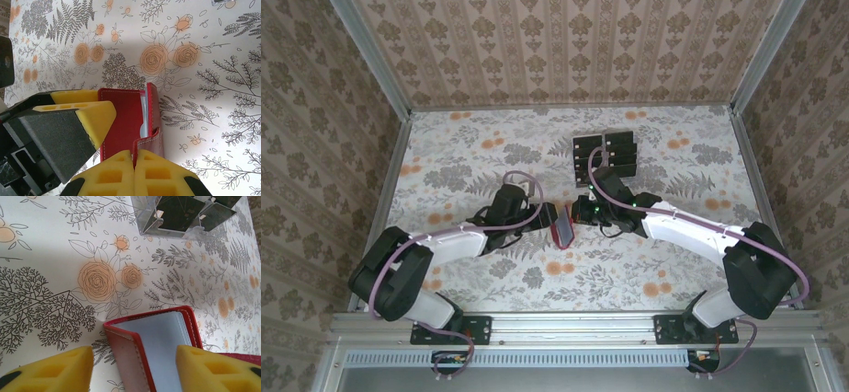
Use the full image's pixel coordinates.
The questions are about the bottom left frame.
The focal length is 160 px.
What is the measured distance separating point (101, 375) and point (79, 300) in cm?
6.9

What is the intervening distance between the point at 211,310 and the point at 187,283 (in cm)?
7.8

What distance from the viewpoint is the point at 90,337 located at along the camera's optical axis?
0.140 meters

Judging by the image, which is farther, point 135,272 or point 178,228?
point 178,228

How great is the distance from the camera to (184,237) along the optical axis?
0.825 ft

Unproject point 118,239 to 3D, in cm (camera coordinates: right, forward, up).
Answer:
(-1.5, 17.5, 6.0)

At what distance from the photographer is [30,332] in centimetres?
11.4

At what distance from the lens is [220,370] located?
7.1cm

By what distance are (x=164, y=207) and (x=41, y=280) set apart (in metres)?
0.151

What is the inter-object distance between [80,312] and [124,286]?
0.180ft

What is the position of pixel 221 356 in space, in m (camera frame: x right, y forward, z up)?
(0.041, 0.073, -0.029)

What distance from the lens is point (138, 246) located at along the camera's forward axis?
0.192 m

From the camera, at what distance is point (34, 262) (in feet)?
0.401

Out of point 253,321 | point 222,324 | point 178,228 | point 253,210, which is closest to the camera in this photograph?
point 178,228

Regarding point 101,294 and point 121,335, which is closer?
point 121,335

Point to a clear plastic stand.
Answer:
(167, 232)

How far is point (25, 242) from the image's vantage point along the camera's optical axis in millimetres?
120

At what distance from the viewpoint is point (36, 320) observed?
11.7cm
